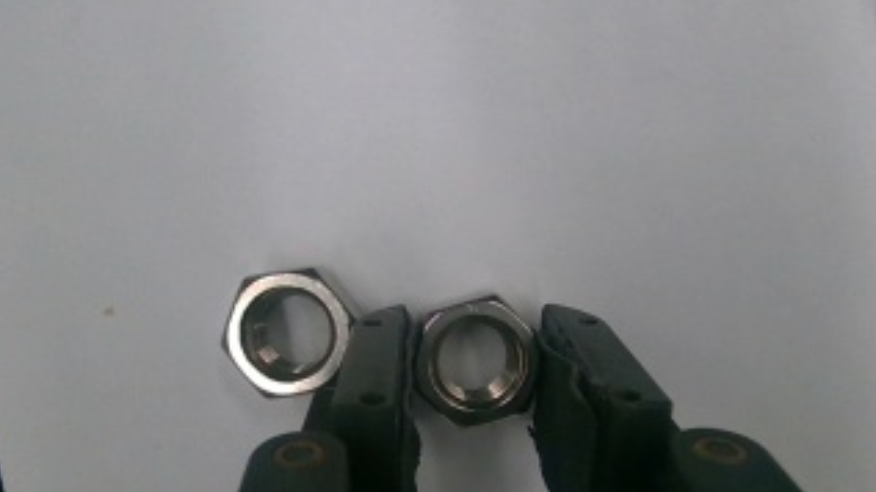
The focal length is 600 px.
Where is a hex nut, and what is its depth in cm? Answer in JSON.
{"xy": [280, 377], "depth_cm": 10.3}
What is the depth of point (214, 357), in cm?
11.1
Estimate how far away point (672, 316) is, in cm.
10.9
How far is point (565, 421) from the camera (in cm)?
8.0
